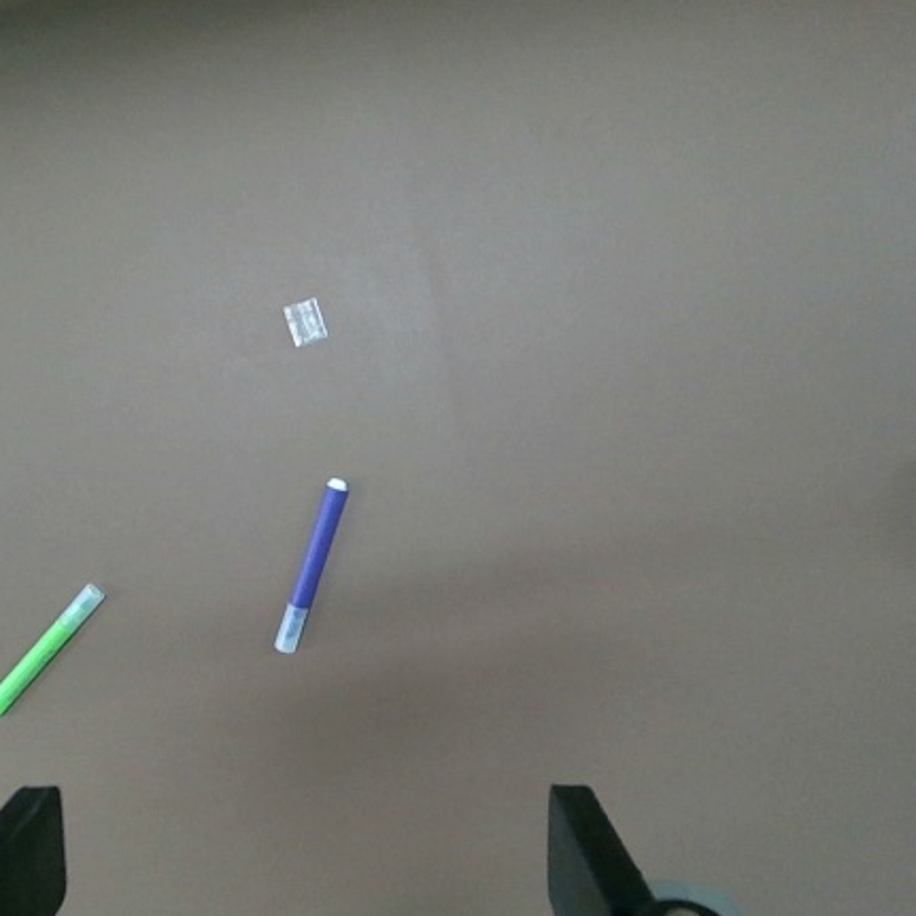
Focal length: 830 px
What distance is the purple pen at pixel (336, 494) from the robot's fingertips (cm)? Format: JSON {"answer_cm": 43.7}
